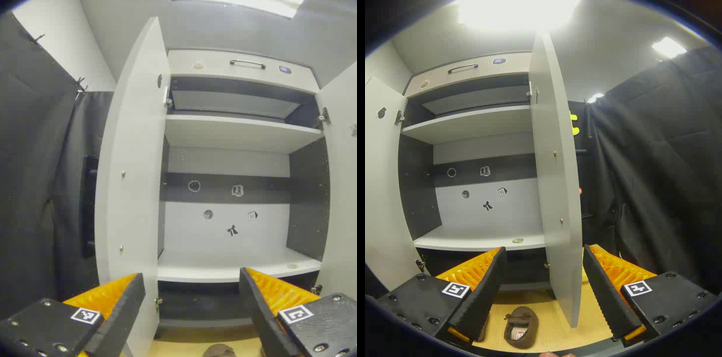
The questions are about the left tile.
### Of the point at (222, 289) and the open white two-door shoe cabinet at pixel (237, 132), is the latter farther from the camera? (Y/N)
N

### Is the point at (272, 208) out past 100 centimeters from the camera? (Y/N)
N

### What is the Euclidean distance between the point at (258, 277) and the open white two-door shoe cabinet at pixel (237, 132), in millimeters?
Somewhere around 492 millimeters.

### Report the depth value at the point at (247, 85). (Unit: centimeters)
Roughly 49.5 centimeters from the viewpoint.

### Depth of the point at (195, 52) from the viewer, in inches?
Around 19.6 inches.

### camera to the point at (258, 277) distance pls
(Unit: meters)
0.116 meters.

